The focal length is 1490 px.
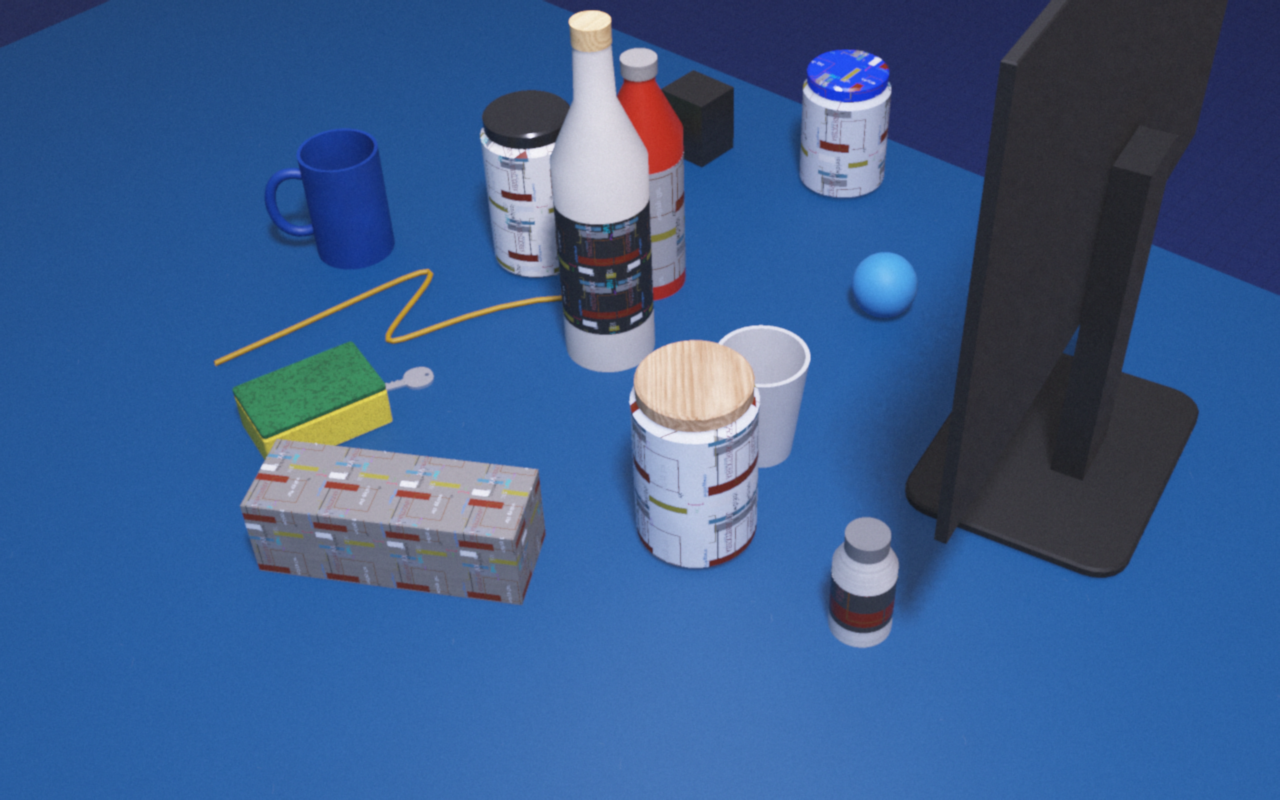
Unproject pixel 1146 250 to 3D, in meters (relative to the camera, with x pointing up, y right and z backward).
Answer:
(0.102, 0.346, -1.019)

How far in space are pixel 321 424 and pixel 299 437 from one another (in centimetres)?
2.0

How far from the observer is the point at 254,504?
1.05 metres

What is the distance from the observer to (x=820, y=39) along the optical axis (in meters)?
3.04

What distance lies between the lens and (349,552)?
3.470 ft

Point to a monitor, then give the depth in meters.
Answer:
(1065, 275), 0.939 meters

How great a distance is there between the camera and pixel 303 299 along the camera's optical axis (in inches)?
52.56

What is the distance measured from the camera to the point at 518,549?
1.03 meters

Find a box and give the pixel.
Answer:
[396, 520]

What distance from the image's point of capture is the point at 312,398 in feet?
3.85

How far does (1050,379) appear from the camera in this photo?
120.4 centimetres

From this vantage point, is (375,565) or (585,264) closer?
(375,565)

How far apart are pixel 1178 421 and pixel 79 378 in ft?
2.96

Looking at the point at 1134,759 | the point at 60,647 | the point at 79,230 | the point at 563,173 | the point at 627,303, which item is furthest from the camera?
the point at 79,230

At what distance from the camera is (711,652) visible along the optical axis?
1022mm

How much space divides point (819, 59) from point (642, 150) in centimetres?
31.8

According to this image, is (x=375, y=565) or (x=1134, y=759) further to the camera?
(x=375, y=565)

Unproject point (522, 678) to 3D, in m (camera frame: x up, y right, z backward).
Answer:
(-0.189, -0.080, -1.011)

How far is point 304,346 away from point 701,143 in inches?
17.19
